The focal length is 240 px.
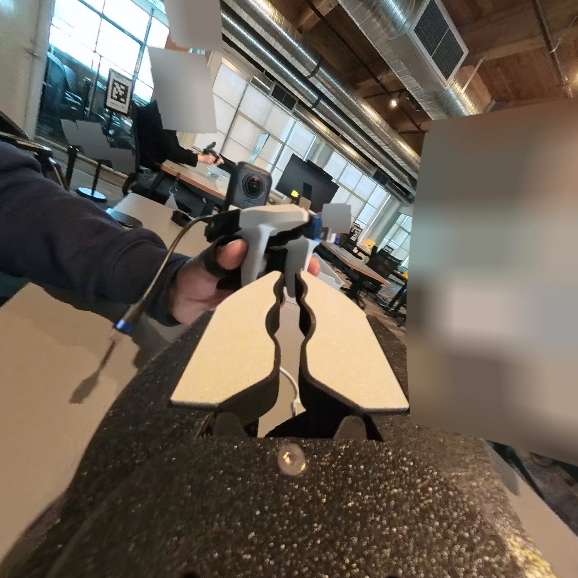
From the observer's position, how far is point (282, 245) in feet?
0.660

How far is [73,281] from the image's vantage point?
265 millimetres

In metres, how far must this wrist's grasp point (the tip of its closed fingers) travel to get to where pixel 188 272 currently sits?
0.137

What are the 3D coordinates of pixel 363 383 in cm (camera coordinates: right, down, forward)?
(2.2, 2.7, 7.0)

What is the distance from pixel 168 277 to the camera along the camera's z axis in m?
0.264

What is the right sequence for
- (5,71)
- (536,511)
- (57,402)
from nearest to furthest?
(57,402)
(536,511)
(5,71)

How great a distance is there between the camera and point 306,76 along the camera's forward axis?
4.177 m

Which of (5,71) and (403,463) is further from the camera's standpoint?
(5,71)

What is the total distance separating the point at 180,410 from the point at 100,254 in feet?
0.912

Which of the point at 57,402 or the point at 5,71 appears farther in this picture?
the point at 5,71

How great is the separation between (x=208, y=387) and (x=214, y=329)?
0.078 ft

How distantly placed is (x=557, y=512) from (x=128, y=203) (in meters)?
3.340

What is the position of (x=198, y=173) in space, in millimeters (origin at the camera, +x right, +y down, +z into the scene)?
(-808, -1030, 2159)

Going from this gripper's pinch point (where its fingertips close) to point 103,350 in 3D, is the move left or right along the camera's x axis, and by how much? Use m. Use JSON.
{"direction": "left", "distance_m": 0.183}

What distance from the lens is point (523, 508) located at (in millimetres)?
362

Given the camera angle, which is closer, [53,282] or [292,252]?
[292,252]

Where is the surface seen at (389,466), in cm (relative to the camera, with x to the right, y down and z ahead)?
(2.1, 3.6, 4.9)

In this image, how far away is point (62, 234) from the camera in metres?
0.261

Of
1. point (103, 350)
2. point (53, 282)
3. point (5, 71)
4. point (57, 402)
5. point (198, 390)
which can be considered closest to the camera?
point (198, 390)

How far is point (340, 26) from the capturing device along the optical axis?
3440 mm

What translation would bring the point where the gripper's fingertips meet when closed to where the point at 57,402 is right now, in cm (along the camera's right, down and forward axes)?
(-17.7, 9.4, 3.9)

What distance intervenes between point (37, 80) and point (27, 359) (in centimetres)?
445.2

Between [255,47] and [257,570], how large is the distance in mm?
5856

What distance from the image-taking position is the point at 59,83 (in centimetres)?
334.5

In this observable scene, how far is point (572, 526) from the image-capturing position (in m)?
1.783

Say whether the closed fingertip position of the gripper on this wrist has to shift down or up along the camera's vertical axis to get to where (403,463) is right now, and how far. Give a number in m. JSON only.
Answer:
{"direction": "down", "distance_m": 0.044}

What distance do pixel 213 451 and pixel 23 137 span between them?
654 millimetres
